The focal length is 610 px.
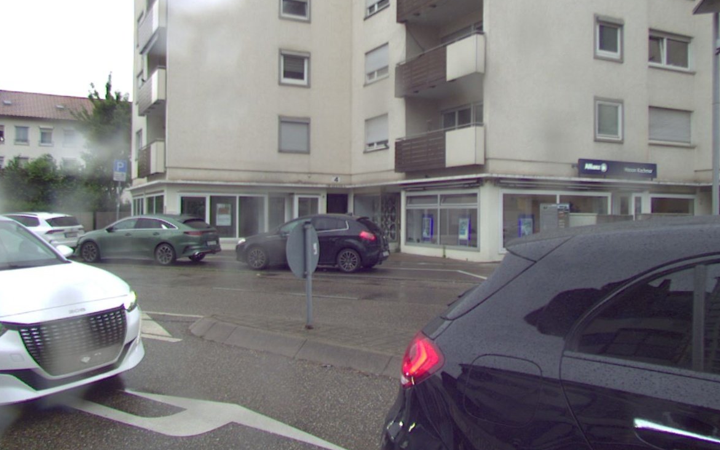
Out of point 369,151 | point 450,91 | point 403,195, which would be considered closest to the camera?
point 450,91

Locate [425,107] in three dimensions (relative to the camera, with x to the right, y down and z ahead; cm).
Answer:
(250, -436, 2352)

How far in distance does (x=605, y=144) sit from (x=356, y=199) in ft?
33.7

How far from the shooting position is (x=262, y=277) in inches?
590

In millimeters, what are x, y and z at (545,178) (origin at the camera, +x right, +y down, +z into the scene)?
(5829, -1425, 19553)

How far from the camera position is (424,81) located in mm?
23443

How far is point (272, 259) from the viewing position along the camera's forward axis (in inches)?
636

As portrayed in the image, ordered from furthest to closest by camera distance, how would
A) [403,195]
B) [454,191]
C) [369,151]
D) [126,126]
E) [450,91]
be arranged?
[126,126] > [369,151] > [403,195] > [450,91] > [454,191]

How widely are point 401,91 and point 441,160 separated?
3705mm

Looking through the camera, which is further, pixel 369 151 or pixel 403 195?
pixel 369 151

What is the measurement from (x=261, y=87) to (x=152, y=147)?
20.7 ft

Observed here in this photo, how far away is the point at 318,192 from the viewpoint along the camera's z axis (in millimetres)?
26203

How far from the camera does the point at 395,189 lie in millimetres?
24239

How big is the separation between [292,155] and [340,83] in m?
3.92

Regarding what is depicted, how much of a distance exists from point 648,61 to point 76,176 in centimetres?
3110

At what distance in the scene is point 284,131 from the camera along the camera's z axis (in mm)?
25418

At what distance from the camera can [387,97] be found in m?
24.2

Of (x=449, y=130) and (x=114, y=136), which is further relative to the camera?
(x=114, y=136)

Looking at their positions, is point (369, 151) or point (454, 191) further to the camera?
point (369, 151)

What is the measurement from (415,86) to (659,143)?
926cm

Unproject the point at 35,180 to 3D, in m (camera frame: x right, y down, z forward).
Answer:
(-18.95, -2.53, 34.92)

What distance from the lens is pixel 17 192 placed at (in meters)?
34.8

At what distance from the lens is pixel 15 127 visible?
50.9 m
